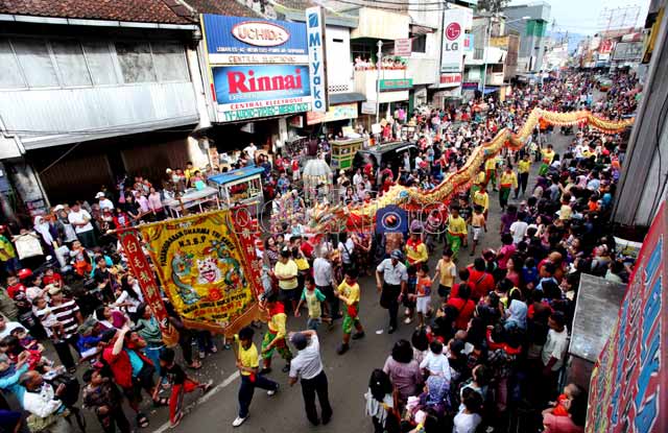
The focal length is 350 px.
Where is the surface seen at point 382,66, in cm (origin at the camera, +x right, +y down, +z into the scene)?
(315, -976, 2283)

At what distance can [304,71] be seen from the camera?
59.7 ft

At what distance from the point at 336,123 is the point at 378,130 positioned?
2.70m

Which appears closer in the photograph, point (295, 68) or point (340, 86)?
point (295, 68)

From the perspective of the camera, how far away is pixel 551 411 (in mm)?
3639

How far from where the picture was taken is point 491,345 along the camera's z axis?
4.52m

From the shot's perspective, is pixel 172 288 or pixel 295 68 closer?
pixel 172 288

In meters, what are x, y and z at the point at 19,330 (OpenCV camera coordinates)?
(-4.96, 1.79, 5.54)

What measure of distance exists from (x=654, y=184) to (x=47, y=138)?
15.4m

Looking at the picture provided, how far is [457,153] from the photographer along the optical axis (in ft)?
53.9

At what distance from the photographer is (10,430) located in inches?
157

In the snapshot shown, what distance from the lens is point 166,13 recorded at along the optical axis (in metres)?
13.2

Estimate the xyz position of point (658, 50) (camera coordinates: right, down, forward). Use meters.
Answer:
(5.70, -2.92, 6.18)

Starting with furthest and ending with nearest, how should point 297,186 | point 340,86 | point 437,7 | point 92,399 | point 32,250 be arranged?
1. point 437,7
2. point 340,86
3. point 297,186
4. point 32,250
5. point 92,399

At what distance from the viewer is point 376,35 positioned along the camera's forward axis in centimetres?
2230

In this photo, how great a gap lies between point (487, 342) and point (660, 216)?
9.37 feet

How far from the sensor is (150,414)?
18.0 feet

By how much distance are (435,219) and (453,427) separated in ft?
21.2

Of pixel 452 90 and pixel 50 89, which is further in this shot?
pixel 452 90

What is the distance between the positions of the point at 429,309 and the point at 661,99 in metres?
5.46

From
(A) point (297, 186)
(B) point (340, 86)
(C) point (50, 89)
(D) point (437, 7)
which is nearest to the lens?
(C) point (50, 89)

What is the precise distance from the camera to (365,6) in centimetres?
2061

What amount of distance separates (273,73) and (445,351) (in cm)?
1543
